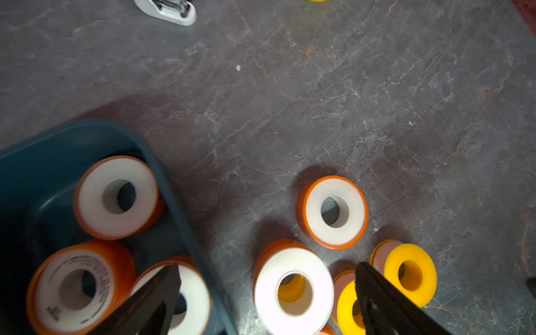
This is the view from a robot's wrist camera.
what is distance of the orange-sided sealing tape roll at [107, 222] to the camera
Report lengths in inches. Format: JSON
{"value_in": 6.7}
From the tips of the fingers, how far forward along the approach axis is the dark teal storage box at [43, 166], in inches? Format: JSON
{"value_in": 3.1}
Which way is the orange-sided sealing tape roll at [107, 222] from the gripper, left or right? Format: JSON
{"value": "left"}
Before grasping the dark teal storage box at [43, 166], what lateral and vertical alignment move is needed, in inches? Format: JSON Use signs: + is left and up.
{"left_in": 7.3, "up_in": 0.7}
